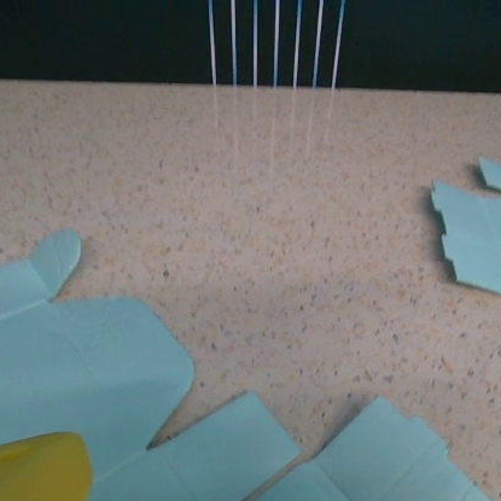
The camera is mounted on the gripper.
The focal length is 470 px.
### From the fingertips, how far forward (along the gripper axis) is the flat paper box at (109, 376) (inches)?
3.8 inches.

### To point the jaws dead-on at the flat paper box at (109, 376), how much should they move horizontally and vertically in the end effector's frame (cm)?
Left 9.2 centimeters / down 5.4 centimeters.

